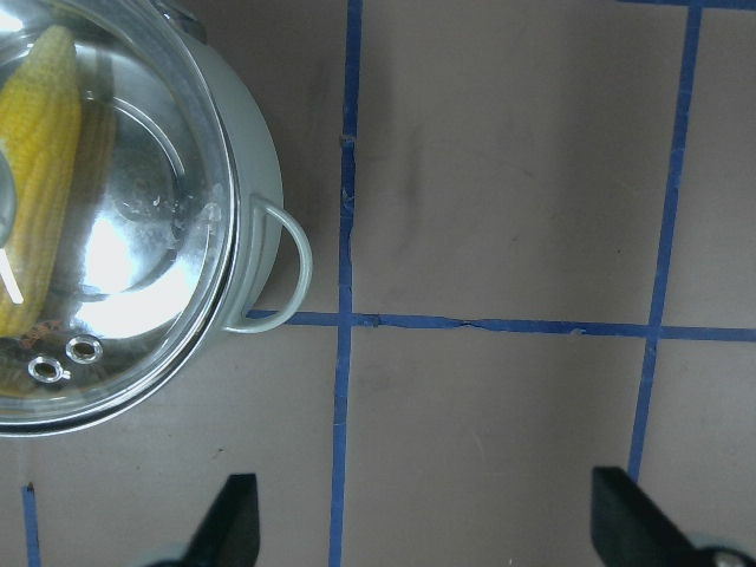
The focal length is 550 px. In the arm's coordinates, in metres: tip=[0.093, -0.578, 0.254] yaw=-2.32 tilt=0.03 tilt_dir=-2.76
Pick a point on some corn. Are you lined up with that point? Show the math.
Corn: at (41, 154)
Spot straight below the gripper: (389, 322)
Error right in the picture ≈ -0.191 m
Error up in the picture ≈ 0.119 m
Picture right, in the arm's axes = (cos(yaw), sin(yaw)) = (cos(-2.32), sin(-2.32)) = (-0.681, -0.732)
Picture up, in the arm's axes = (-sin(yaw), cos(yaw)) = (0.732, -0.681)
Move = error right × picture right + error up × picture up = -0.191 × (-0.681, -0.732) + 0.119 × (0.732, -0.681) = (0.217, 0.059) m
Goal = tip + move = (0.093, -0.578) + (0.217, 0.059) = (0.310, -0.519) m
Distance to move = √(0.217² + 0.059²) = 0.225 m
Lined up (within 0.02 m)? 0.225 ≥ 0.02, so no
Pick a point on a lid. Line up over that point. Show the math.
Lid: at (131, 273)
Spot straight below the gripper: (389, 322)
Error right in the picture ≈ -0.167 m
Error up in the picture ≈ 0.048 m
Picture right, in the arm's axes = (cos(yaw), sin(yaw)) = (cos(-2.32), sin(-2.32)) = (-0.681, -0.732)
Picture up, in the arm's axes = (-sin(yaw), cos(yaw)) = (0.732, -0.681)
Move = error right × picture right + error up × picture up = -0.167 × (-0.681, -0.732) + 0.048 × (0.732, -0.681) = (0.149, 0.090) m
Goal = tip + move = (0.093, -0.578) + (0.149, 0.090) = (0.242, -0.488) m
Distance to move = √(0.149² + 0.090²) = 0.174 m
Lined up to begin with (within 0.02 m)? 0.174 ≥ 0.02, so no
